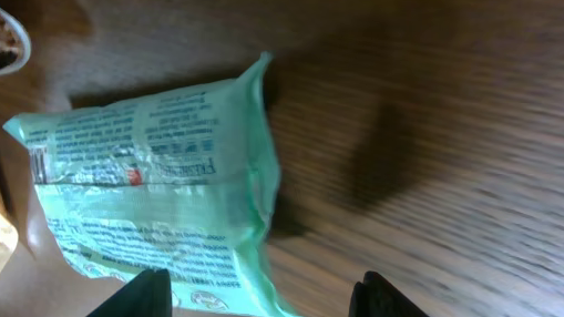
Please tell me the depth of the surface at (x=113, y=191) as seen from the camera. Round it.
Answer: I'd estimate 4 inches.
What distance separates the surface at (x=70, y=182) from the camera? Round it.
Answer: That's 5 inches.
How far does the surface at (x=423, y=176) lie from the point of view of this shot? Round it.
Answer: Approximately 4 inches.
